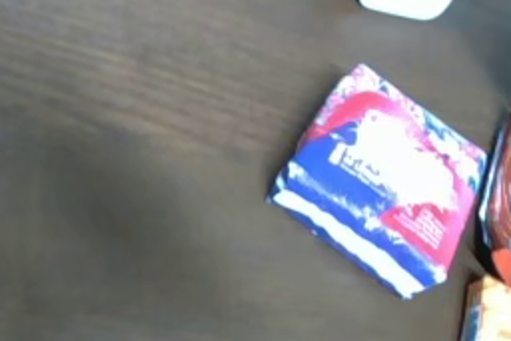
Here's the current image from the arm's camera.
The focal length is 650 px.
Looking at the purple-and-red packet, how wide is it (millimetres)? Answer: 137
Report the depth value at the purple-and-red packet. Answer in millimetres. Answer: 464
